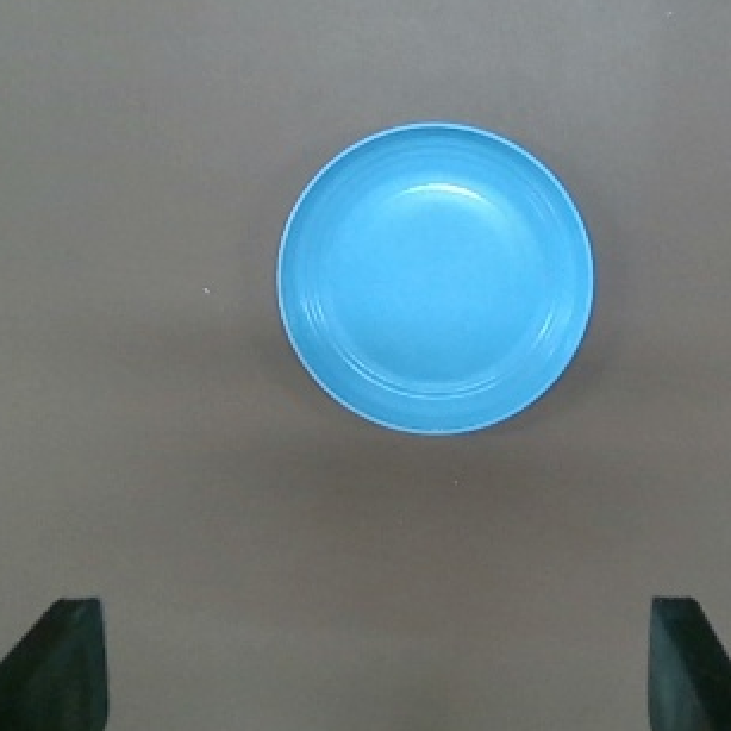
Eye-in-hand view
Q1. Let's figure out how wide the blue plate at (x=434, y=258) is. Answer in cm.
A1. 19.6 centimetres

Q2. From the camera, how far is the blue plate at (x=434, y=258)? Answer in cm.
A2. 59.7 centimetres

